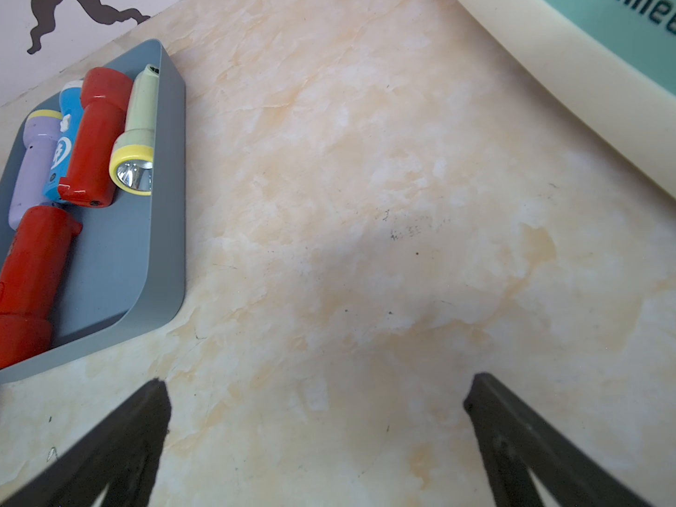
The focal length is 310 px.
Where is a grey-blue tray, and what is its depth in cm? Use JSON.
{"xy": [122, 291], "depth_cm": 24.6}
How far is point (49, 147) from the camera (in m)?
0.309
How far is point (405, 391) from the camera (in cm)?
15.7
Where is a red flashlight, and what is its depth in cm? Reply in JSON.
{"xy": [85, 187], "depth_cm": 26.8}
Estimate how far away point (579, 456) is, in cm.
6.7
